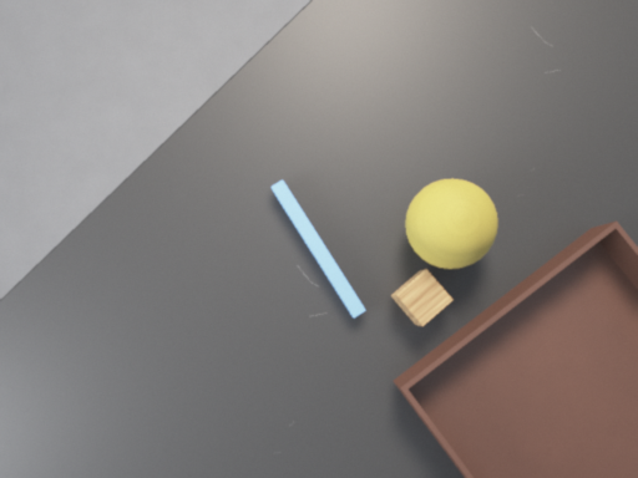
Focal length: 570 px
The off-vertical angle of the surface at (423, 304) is 90°.
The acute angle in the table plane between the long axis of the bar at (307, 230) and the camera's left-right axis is 58°.
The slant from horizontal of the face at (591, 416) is 0°.
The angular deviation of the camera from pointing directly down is 7°.
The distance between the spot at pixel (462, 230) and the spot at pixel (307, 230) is 11.9 cm.
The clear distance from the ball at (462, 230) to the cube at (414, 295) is 0.5 cm.
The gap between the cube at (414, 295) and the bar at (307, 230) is 2.4 cm.
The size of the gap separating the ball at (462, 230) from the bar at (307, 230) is 5.6 cm.
